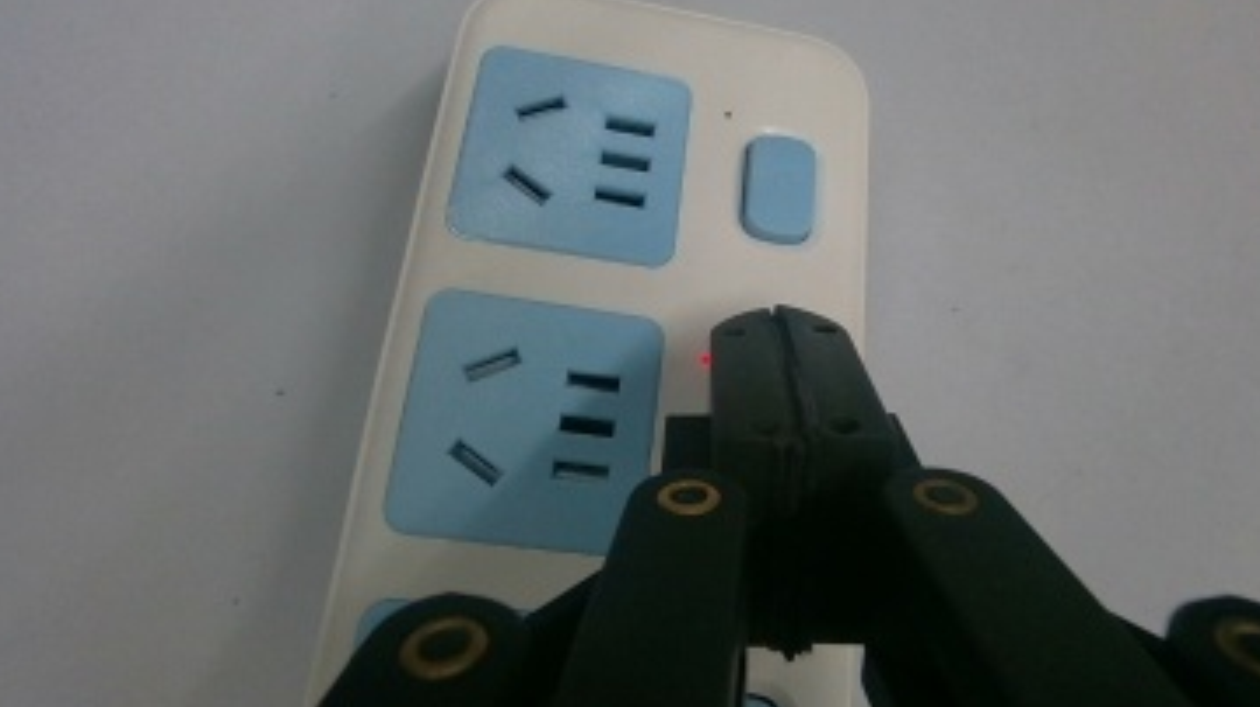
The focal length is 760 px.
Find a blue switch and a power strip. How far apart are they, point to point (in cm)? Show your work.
Blue switch: at (778, 208), depth ≈ 12.1 cm
Power strip: at (645, 208), depth ≈ 11.8 cm
Gap in the image plane ≈ 2.1 cm
Depth gap = 12.1 - 11.8 = 0.3 cm
Distance = √(gap in the image plane² + depth gap²) = √(2.1² + 0.3²) = 2.1 cm
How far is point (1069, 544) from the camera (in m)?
0.147
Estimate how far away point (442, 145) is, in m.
0.116
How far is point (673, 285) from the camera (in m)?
0.116
